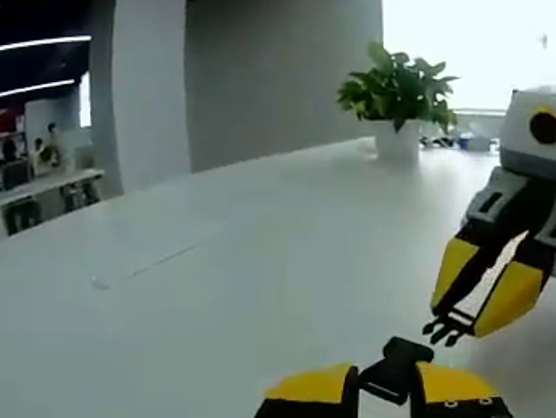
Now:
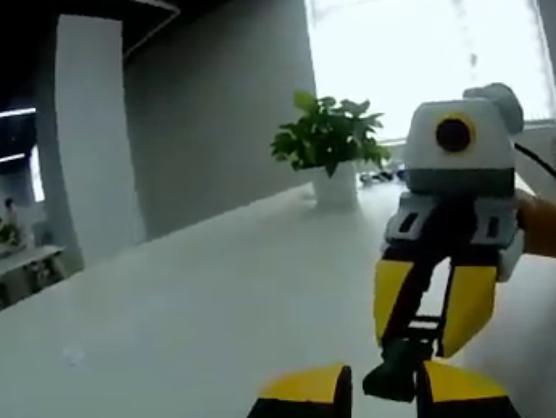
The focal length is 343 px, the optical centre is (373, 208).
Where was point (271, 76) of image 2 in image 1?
[339, 28]
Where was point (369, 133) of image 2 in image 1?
[440, 95]
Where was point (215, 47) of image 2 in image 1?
out of view
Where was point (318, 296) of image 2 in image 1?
[383, 246]
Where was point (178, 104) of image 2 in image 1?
[239, 44]
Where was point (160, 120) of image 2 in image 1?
[219, 57]
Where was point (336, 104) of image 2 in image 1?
[409, 61]
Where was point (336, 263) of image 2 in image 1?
[400, 217]
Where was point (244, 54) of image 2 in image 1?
[313, 2]
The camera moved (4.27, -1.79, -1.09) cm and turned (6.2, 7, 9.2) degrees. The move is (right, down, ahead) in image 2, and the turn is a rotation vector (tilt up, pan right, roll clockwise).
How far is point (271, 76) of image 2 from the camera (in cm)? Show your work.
Match in image 1: (339, 28)
Lens distortion: too large to triangulate
Depth ≈ 252.1 cm
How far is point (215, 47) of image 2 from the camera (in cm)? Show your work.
Match in image 1: out of view, so can't triangulate
Depth ≈ 259.3 cm
